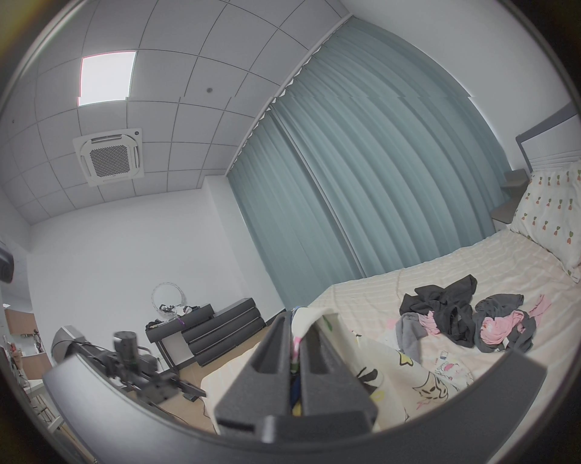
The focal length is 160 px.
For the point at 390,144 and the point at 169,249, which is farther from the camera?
point at 169,249
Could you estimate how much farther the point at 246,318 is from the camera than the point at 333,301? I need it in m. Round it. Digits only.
1.0
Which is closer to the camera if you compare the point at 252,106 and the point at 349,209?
point at 349,209
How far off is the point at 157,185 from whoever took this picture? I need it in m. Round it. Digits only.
2.2
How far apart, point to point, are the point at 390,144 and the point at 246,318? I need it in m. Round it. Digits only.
2.8
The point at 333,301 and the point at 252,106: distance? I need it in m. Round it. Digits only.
2.6
